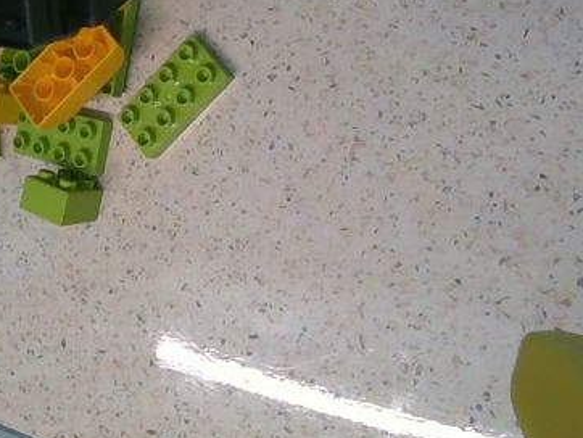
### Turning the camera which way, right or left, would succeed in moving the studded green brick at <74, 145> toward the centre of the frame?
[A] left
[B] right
A

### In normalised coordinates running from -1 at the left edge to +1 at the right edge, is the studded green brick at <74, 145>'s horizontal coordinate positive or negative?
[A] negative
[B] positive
A

